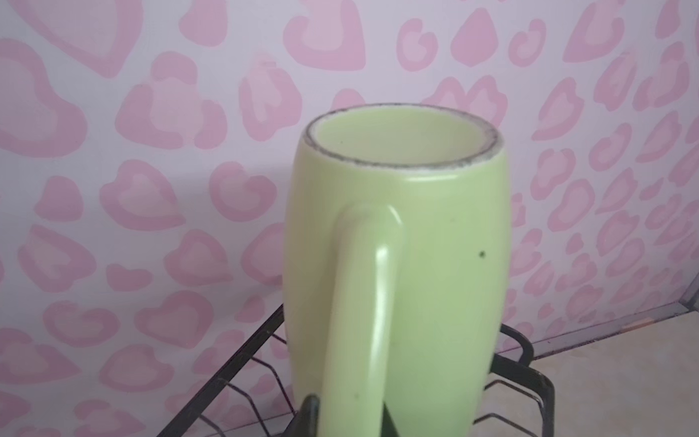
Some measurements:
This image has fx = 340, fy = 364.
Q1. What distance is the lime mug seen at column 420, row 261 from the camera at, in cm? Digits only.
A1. 8.0

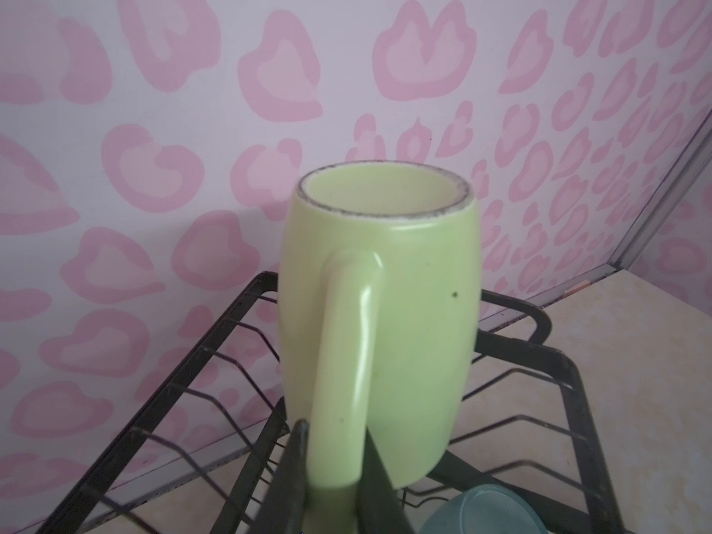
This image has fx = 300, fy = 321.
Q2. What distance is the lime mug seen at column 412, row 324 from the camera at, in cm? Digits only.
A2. 8.5

